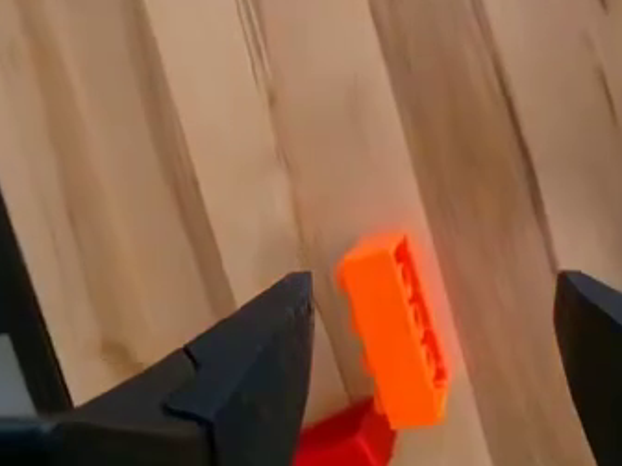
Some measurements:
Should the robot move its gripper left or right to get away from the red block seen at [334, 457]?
right
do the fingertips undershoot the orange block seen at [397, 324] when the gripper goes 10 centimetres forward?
No
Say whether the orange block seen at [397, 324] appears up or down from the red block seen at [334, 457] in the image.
up
